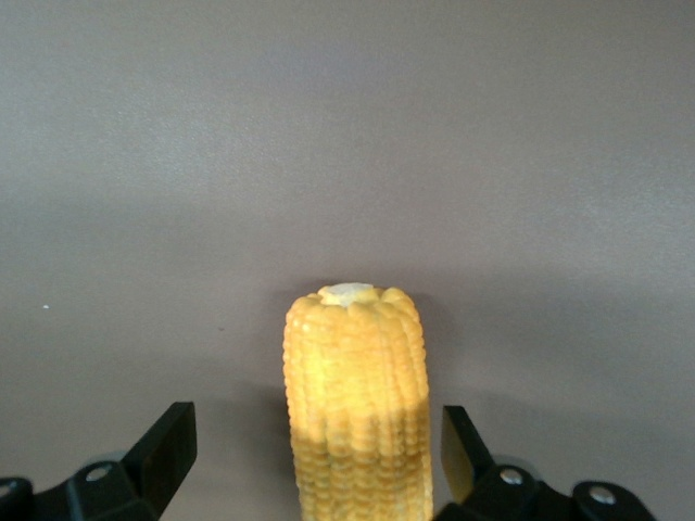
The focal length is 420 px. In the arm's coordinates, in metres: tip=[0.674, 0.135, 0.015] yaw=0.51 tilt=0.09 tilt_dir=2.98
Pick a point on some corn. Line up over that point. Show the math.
Corn: pixel (355, 402)
Where the gripper would land: (322, 415)
Offset right in the image ≈ 0.014 m
Offset up in the image ≈ 0.016 m
Image right, in the arm's axes = (cos(yaw), sin(yaw)) = (cos(0.51), sin(0.51)) = (0.873, 0.488)
Image up, in the arm's axes = (-sin(yaw), cos(yaw)) = (-0.488, 0.873)
Move = offset right × image right + offset up × image up = 0.014 × (0.873, 0.488) + 0.016 × (-0.488, 0.873) = (0.004, 0.021) m
Target = tip + move = (0.674, 0.135) + (0.004, 0.021) = (0.678, 0.156) m
Distance to move = √(0.004² + 0.021²) = 0.021 m
Lined up before moving (within 0.02 m)? 0.021 ≥ 0.02, so no
